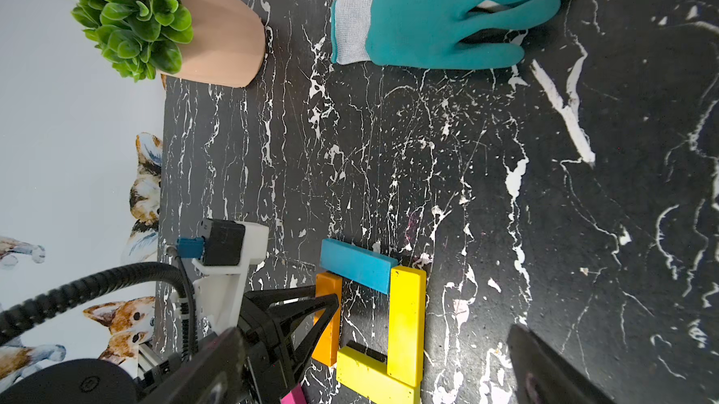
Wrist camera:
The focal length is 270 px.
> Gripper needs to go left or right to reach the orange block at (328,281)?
left
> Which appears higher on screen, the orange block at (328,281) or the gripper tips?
the orange block at (328,281)
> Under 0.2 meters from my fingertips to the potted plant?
no
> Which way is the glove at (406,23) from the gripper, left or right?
right
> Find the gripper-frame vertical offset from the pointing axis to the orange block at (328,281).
0.127 meters down
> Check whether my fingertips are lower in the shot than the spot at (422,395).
no
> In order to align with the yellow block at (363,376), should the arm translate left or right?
left
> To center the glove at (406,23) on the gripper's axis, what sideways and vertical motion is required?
0.023 meters right; 0.101 meters up
